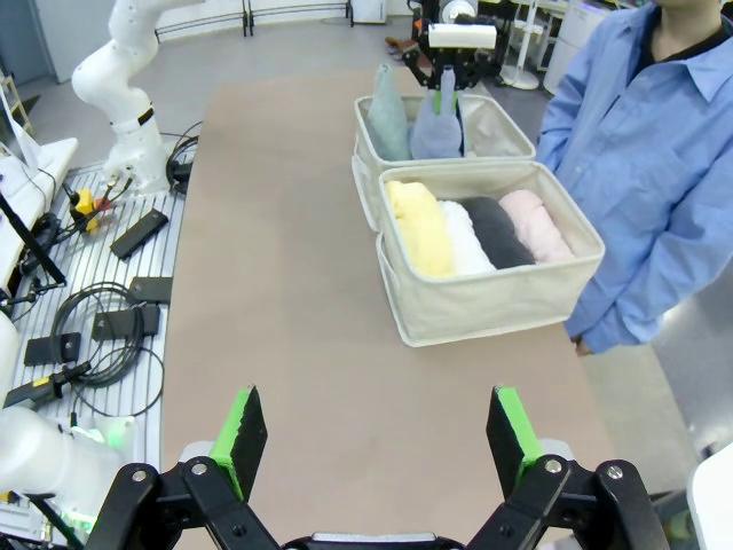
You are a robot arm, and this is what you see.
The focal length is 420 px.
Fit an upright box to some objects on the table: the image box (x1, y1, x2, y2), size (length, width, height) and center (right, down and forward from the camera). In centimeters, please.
beige fabric storage bin: [377, 162, 605, 347], [30.1, 23.7, 13.9], [17.1, -4.3, 59.8] cm

